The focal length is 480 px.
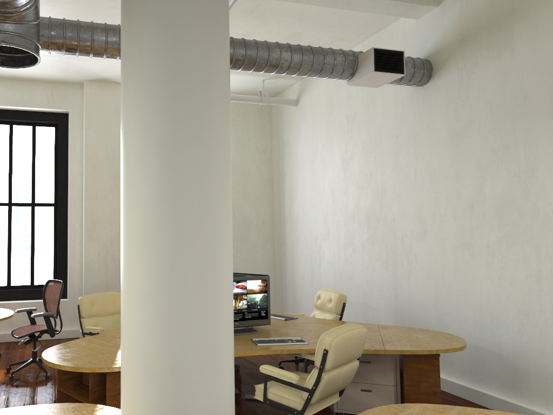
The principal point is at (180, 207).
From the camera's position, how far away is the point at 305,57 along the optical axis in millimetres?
5075

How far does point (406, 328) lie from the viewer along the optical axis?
5.00m

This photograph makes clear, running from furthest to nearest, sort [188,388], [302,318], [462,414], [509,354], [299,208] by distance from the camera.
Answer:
1. [299,208]
2. [302,318]
3. [509,354]
4. [462,414]
5. [188,388]

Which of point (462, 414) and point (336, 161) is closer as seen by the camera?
point (462, 414)

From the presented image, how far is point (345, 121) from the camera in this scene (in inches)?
281

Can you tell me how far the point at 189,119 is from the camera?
2027 mm

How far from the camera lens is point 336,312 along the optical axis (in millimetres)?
5835

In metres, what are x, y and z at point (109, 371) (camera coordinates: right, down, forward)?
(-0.54, 1.23, 3.59)

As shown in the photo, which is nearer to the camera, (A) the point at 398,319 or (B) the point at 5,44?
(B) the point at 5,44

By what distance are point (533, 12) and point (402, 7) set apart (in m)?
1.38

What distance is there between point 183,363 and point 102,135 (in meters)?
6.80

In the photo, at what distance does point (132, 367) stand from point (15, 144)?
13.7 m

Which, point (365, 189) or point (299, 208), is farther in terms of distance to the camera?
point (299, 208)

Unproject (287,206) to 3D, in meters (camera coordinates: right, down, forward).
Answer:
(1.96, -0.02, 8.84)

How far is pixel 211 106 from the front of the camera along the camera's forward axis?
208cm

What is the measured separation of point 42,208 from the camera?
1495cm

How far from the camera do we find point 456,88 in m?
5.19

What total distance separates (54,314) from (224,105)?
460 cm

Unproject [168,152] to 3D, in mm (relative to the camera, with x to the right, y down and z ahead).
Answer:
(-51, -232, 2011)

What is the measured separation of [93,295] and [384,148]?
13.8 ft

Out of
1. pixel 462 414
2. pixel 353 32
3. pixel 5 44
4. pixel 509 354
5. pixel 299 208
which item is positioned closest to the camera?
pixel 462 414

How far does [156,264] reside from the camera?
1993 millimetres

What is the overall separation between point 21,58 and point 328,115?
5.11 meters
